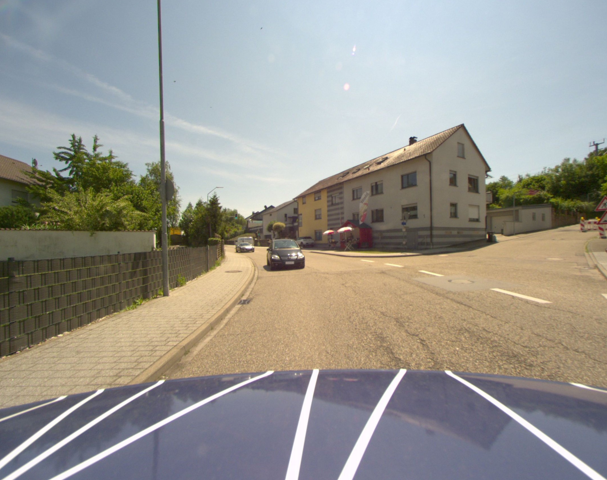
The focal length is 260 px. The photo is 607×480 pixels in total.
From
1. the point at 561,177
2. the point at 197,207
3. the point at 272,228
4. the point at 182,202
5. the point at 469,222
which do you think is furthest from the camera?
the point at 561,177

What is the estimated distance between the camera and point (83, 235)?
47.6 feet

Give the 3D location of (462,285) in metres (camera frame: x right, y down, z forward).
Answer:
(5.00, 1.42, 7.78)

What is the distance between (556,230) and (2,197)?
2198 inches

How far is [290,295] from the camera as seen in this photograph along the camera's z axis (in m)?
7.72

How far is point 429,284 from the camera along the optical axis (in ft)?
27.4

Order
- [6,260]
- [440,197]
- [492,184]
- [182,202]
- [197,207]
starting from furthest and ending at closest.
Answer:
[492,184], [182,202], [197,207], [440,197], [6,260]

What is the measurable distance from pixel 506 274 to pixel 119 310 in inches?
473

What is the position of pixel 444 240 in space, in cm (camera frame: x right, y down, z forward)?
(1184, 5, 2087)

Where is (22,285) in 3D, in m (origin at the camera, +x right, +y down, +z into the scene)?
(-3.87, 0.63, 3.77)

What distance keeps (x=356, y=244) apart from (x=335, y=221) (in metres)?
7.62

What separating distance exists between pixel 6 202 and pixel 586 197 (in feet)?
285

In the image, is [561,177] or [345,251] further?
[561,177]

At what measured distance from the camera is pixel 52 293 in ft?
13.7

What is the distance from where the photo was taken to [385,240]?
24714 millimetres

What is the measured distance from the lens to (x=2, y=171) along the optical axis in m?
23.7

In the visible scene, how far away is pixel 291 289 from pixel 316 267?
239 inches

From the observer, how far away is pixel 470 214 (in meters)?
22.9

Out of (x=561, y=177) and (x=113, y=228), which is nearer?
(x=113, y=228)

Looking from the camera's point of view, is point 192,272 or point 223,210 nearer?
point 192,272

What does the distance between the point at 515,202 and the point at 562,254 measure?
29530 millimetres

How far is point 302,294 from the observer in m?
7.73

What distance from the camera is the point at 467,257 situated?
1534 centimetres
